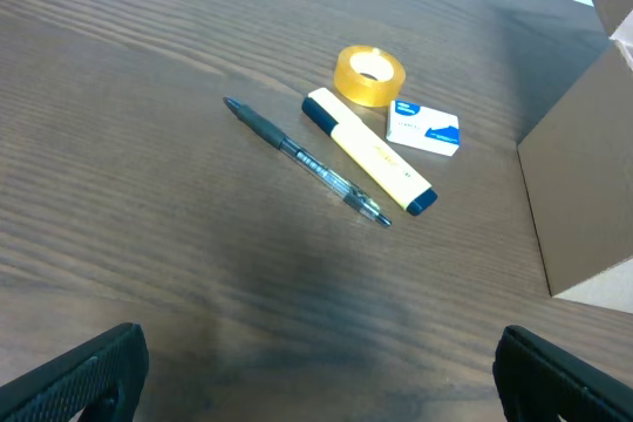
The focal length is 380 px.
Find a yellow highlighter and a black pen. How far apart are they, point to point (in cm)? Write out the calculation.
Yellow highlighter: at (387, 168), depth ≈ 25.3 cm
Black pen: at (270, 133), depth ≈ 25.5 cm
Difference across the image ≈ 8.1 cm
Depth difference = 25.5 - 25.3 = 0.2 cm
Distance = √(difference across the image² + depth difference²) = √(8.1² + 0.2²) = 8.1 cm
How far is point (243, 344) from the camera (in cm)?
18.8
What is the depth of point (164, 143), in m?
0.242
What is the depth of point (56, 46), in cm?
26.9
